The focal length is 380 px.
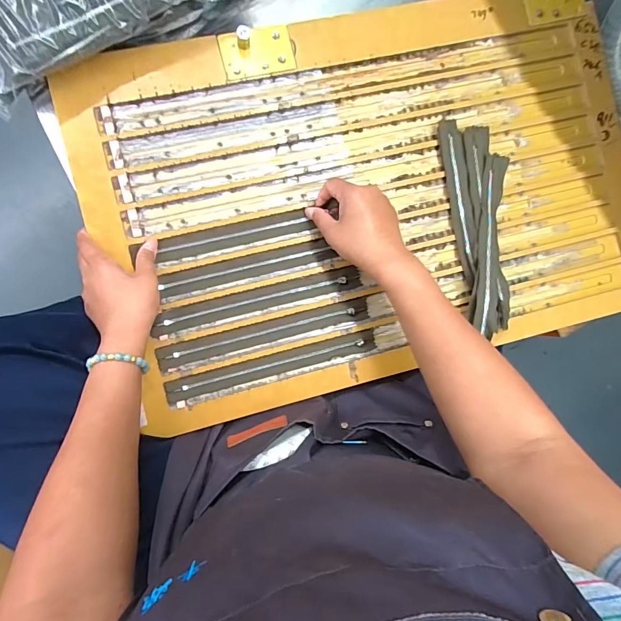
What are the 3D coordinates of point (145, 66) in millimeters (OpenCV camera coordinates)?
(-197, -290, 449)

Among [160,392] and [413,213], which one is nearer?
[160,392]

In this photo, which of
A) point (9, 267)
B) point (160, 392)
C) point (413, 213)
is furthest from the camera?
point (9, 267)

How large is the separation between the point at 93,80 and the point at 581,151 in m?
0.628

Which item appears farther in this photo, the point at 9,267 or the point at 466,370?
the point at 9,267

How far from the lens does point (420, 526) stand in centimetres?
21.4

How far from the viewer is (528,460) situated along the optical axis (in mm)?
312

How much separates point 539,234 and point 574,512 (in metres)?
0.369

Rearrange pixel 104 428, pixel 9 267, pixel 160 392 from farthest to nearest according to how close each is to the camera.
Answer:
pixel 9 267 > pixel 160 392 > pixel 104 428

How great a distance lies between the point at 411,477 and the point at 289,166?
371 mm

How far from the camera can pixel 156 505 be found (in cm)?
38.6

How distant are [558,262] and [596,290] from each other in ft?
0.223

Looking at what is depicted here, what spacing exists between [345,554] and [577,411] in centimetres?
142.2

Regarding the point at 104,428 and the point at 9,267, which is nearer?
the point at 104,428

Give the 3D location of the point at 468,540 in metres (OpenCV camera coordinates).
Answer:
(0.082, 0.120, 0.202)

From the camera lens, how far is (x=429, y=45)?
503 mm

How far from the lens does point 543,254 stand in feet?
1.688

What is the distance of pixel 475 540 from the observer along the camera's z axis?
20.1 centimetres

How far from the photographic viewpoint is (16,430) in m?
0.357

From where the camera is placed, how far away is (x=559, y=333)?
3.532 ft

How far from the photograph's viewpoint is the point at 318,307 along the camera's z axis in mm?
472

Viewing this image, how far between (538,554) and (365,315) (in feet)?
1.024

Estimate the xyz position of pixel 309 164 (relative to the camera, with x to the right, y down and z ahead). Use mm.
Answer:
(-2, -183, 475)
